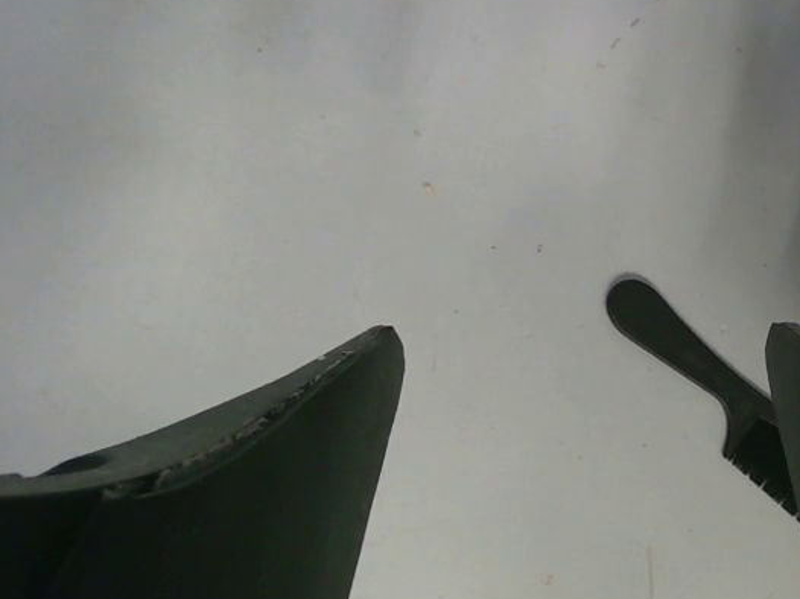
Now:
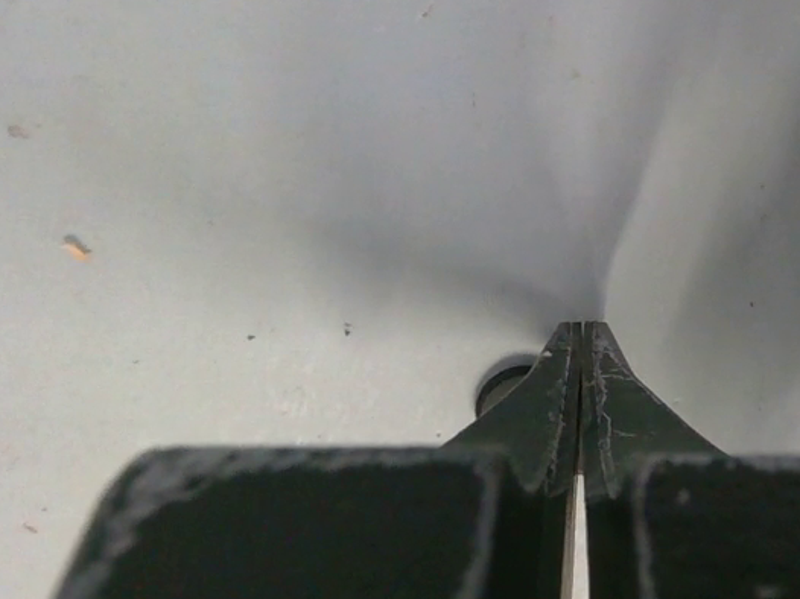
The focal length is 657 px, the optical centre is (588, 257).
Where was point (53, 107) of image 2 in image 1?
[433, 123]
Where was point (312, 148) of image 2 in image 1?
[531, 149]
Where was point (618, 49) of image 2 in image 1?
[674, 107]
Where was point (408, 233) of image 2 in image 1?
[571, 197]
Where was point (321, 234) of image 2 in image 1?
[531, 193]
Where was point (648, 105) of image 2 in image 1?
[692, 137]
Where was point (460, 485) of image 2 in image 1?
on the gripper
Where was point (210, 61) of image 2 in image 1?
[494, 106]
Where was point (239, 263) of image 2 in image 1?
[493, 205]
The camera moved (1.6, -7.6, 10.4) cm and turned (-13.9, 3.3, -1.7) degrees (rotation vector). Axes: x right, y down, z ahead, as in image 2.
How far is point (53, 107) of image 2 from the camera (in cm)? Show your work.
In image 1: (433, 123)
Lens distortion: small
With the camera's turn undone = (433, 123) rotated by (13.9, -3.3, 1.7) degrees = (384, -65)
Disparity in x = 384 - 53 = 331 px
Pixels from centre = 384 - 588 = -204 px
Depth = (focal length * move right - pixels from centre * move ahead) / disparity = (657 * 1.6 - (-204) * 10.4) / 331 = (1051.2 - (-2121.6)) / 331 = 3172.8 / 331 = 9.6 cm
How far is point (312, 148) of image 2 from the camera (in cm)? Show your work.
In image 1: (531, 149)
Lens distortion: small
With the camera's turn undone = (531, 149) rotated by (13.9, -3.3, 1.7) degrees = (493, -29)
Disparity in x = 493 - 312 = 181 px
Pixels from centre = 493 - 588 = -95 px
Depth = (focal length * move right - pixels from centre * move ahead) / disparity = (657 * 1.6 - (-95) * 10.4) / 181 = (1051.2 - (-988)) / 181 = 2039.2 / 181 = 11.3 cm
